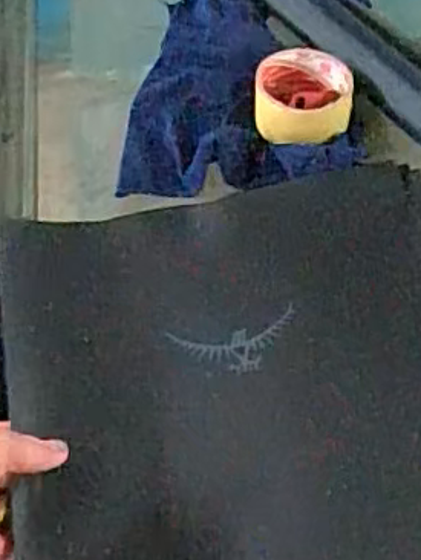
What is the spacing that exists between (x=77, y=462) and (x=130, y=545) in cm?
6.3

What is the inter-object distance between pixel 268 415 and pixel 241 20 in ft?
1.34

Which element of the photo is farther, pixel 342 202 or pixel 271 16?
pixel 271 16

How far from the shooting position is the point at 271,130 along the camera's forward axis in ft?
2.30

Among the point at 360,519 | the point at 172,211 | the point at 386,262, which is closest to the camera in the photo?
the point at 360,519

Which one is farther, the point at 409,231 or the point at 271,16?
the point at 271,16

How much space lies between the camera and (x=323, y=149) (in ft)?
2.26

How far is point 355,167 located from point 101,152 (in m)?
0.22

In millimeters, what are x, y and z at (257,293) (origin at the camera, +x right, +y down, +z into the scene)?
(35, 9, 628)

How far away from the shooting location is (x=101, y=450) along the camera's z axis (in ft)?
1.90

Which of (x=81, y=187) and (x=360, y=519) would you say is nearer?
(x=360, y=519)

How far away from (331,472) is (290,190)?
0.23 m

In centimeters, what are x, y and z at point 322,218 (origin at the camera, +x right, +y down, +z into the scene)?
(8.5, -4.7, 65.3)

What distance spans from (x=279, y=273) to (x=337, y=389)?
0.338 feet

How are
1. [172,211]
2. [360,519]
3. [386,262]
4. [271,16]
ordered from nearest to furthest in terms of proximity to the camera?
[360,519] < [386,262] < [172,211] < [271,16]

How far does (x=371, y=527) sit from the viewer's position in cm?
52.6

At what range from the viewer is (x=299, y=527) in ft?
1.76

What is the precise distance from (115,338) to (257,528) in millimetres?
168

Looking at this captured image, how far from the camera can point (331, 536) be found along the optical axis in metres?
0.53

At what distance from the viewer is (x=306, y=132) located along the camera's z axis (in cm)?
69.4

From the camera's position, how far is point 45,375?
2.011 ft

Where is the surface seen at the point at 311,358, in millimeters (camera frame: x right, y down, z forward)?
(69, 53, 589)

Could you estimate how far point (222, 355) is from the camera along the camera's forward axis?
60.5 cm
